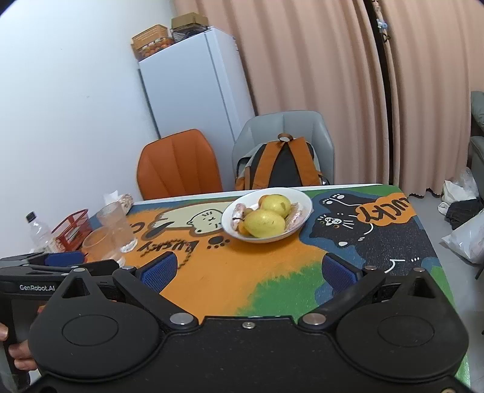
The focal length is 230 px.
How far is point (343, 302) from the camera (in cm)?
6.3
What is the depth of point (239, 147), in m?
1.05
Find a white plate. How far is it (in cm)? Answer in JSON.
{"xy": [295, 195], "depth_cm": 55.0}
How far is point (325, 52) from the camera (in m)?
1.26
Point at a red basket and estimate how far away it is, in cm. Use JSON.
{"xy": [71, 232], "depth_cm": 63.3}
